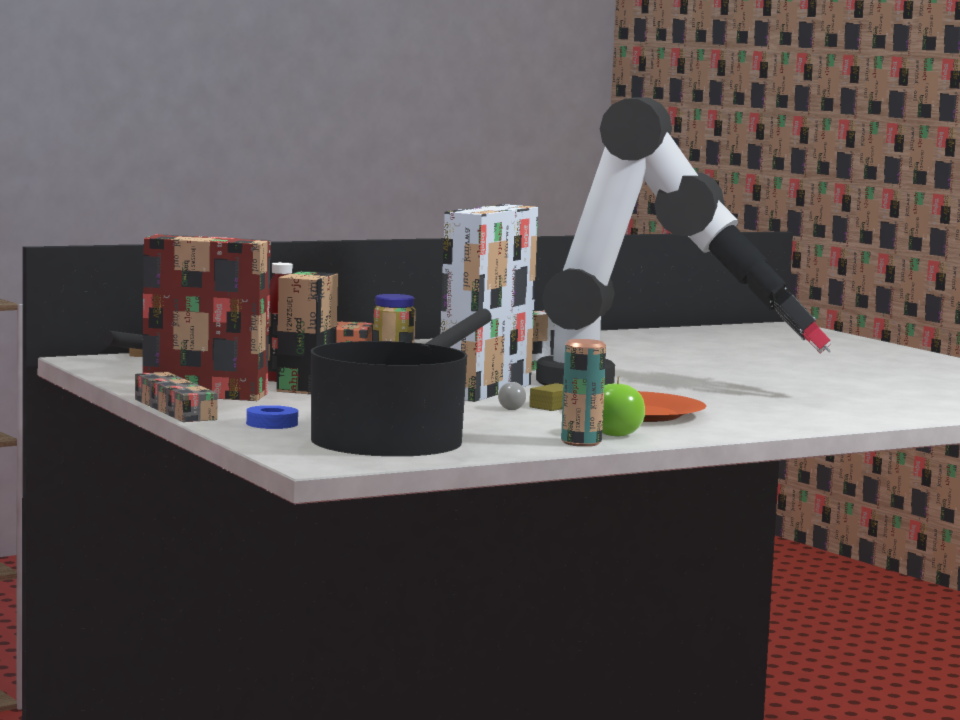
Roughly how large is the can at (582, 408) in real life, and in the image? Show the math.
Actual size ≈ 13.9 cm
Edge pixels: (581, 446), (585, 339)
Size in the image = √((585 − 581)² + (446 − 339)²) = 107 px
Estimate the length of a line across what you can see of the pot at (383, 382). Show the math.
Actual size ≈ 19.4 cm
Edge pixels: (311, 382), (465, 382)
Size in the image = 465 − 311 = 154 px
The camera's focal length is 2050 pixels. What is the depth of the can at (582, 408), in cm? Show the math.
Distance = focal length × actual size ÷ size in the image = 2050 × 13.9 ÷ 107 = 266.3 cm
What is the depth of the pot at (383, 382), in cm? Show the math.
Distance = focal length × actual size ÷ size in the image = 2050 × 19.4 ÷ 154 = 258.2 cm
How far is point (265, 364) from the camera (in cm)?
292.4
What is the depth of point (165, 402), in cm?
276.5
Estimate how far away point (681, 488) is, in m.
3.899
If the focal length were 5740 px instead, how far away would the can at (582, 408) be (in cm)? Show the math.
Distance = focal length × actual size ÷ size in the image = 5740 × 13.9 ÷ 107 = 745.7 cm
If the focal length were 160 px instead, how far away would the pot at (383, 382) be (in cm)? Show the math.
Distance = focal length × actual size ÷ size in the image = 160 × 19.4 ÷ 154 = 20.2 cm
